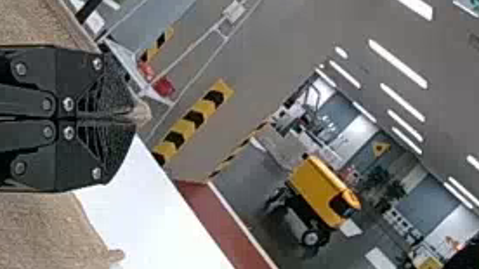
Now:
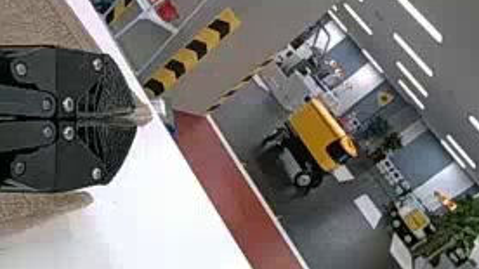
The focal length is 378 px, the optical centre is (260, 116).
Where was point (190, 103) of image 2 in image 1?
[190, 171]
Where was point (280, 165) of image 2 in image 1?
[285, 226]
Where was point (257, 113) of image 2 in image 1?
[258, 175]
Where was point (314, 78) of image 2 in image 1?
[310, 135]
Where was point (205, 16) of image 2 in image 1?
[200, 88]
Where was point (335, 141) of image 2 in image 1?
[337, 195]
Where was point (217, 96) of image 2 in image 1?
[217, 162]
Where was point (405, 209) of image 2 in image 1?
[419, 258]
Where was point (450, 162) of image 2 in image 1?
[457, 204]
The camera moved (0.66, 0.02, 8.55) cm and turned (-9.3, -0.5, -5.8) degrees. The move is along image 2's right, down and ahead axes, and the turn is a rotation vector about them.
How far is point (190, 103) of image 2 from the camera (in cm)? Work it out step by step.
Match in image 1: (190, 171)
Lens distortion: small
Corrected for the turn = (190, 171) rotated by (9.3, 0.5, 5.8) degrees = (192, 102)
Shift in x = 192 - 190 = 2 px, too small to triangulate
Depth by eye: about 278.2 cm
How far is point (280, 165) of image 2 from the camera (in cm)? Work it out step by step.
Match in image 1: (285, 226)
Lens distortion: small
Corrected for the turn = (285, 226) rotated by (9.3, 0.5, 5.8) degrees = (280, 164)
Shift in y = 164 - 165 = -1 px, too small to triangulate
Depth by eye: about 416.8 cm
